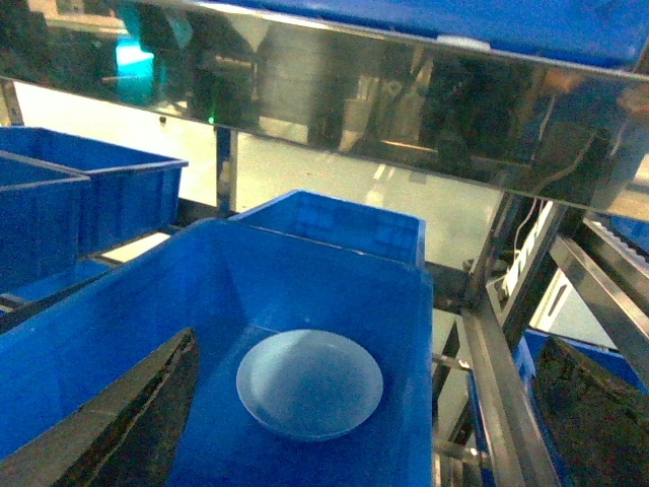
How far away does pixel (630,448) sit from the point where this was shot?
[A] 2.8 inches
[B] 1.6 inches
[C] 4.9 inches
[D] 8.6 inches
[A]
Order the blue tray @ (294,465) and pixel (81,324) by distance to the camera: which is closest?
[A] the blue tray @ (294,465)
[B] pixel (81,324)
[B]
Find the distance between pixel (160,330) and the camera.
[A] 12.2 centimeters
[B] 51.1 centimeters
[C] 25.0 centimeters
[B]
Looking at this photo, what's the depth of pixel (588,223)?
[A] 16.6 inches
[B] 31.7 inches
[B]
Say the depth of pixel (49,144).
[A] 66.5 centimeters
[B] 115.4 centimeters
[B]
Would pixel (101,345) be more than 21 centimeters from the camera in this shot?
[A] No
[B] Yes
[B]
